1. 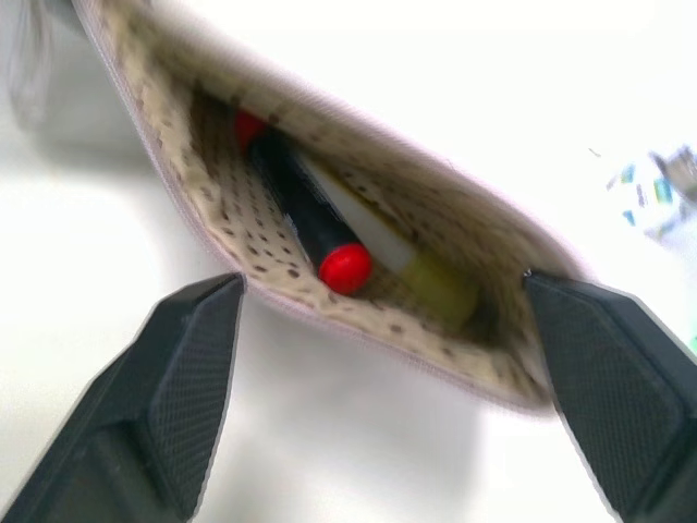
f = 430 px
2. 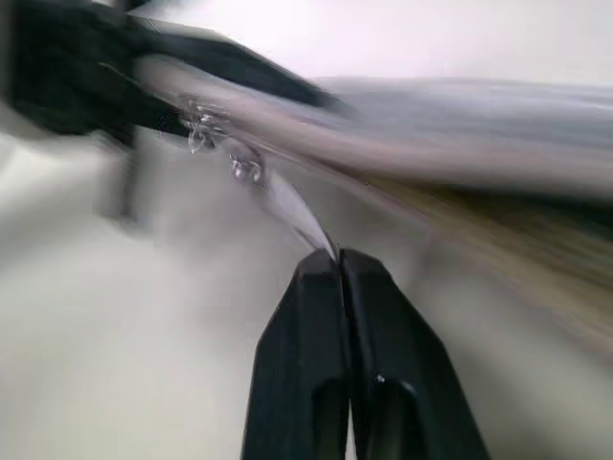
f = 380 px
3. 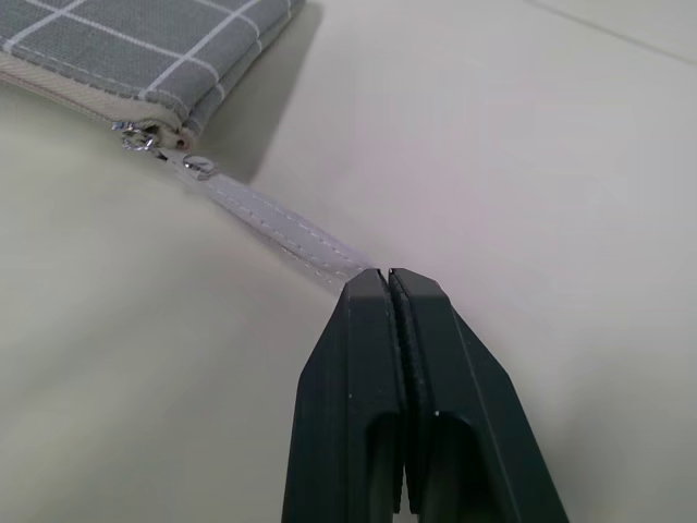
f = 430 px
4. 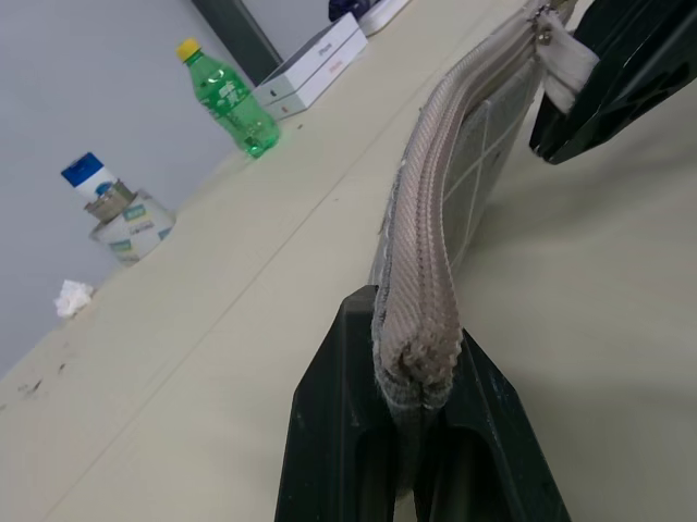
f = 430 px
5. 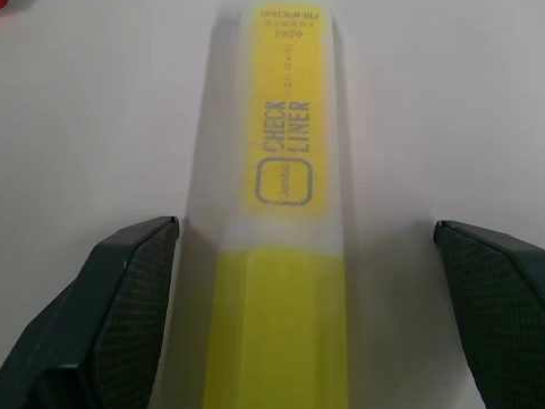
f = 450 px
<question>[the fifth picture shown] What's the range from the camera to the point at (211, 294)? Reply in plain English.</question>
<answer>100 mm or so.</answer>
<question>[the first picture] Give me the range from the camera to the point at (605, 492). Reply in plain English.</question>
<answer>The depth is 69 mm.</answer>
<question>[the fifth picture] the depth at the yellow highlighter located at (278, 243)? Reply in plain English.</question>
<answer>The depth is 86 mm.</answer>
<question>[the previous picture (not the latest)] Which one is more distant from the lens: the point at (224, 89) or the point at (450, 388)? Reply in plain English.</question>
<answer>That would be the point at (224, 89).</answer>
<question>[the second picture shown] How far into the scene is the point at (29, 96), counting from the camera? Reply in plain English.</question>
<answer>Roughly 121 mm.</answer>
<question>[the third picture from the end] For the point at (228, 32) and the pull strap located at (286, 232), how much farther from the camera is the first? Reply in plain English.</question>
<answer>Roughly 32 mm.</answer>
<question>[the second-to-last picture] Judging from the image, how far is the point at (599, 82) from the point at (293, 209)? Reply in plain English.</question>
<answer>roughly 290 mm</answer>
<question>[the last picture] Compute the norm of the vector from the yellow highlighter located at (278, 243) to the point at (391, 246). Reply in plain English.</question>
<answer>Around 32 mm, point to point.</answer>
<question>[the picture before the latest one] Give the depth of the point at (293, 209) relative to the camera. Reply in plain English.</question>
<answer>Depth: 379 mm.</answer>
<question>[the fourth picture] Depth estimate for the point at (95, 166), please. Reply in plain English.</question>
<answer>The depth is 528 mm.</answer>
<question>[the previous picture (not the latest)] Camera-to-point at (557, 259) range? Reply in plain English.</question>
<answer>That's 172 mm.</answer>
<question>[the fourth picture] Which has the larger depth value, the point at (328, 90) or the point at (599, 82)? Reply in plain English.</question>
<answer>The point at (328, 90) is more distant.</answer>
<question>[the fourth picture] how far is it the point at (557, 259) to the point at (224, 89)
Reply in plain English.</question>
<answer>About 469 mm apart.</answer>
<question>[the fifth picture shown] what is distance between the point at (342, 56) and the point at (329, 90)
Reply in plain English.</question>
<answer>Straight line: 26 mm.</answer>
